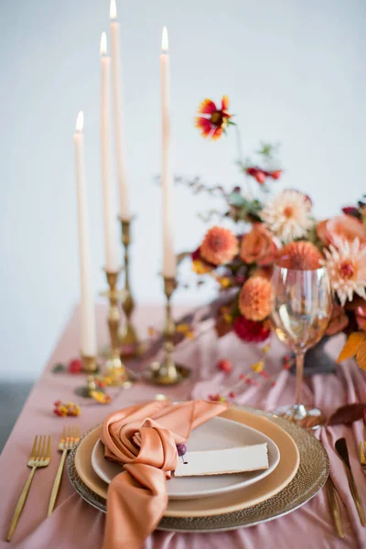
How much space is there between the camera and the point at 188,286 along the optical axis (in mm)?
1080

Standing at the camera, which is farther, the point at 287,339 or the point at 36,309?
the point at 36,309

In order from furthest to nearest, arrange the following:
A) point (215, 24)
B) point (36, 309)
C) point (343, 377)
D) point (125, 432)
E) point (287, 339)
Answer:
point (36, 309)
point (215, 24)
point (343, 377)
point (287, 339)
point (125, 432)

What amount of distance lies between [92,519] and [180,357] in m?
0.59

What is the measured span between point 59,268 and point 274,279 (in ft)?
6.25

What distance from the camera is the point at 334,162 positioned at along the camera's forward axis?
93.8 inches

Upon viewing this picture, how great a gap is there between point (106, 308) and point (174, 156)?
43.2 inches

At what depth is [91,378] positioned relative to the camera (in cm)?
102

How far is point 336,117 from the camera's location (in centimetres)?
232

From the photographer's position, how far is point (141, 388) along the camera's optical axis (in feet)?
3.37

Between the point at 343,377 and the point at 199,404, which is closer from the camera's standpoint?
the point at 199,404

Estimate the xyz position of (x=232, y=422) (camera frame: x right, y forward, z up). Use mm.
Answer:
(69, 772, -205)

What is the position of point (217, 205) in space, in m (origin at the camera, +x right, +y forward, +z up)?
(0.16, 2.54, 0.32)

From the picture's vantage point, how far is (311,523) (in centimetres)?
62

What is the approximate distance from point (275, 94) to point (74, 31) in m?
0.86

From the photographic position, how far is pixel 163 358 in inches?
46.8

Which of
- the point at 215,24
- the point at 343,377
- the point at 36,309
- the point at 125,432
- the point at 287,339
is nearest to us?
the point at 125,432

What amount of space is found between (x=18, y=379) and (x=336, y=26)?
203 centimetres

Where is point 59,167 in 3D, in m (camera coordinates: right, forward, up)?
(-0.54, 2.44, 0.47)

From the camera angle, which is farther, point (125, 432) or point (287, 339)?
point (287, 339)

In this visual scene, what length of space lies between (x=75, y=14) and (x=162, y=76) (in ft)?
4.90

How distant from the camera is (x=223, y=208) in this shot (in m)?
1.09

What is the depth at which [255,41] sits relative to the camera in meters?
2.25
